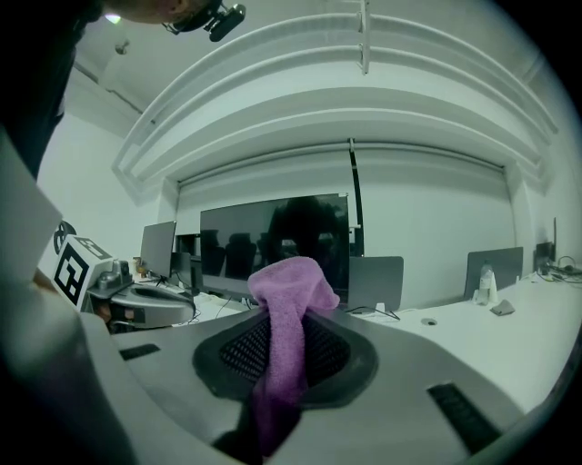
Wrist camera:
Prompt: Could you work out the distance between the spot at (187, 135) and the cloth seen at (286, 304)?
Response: 1.443 m

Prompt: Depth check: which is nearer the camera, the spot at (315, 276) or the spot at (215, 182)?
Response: the spot at (315, 276)

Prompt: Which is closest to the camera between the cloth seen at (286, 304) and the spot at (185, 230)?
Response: the cloth seen at (286, 304)

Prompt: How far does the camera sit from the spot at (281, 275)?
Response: 0.112 m

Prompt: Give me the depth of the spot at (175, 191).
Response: 1.198 m

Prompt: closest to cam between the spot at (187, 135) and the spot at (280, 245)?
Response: the spot at (280, 245)

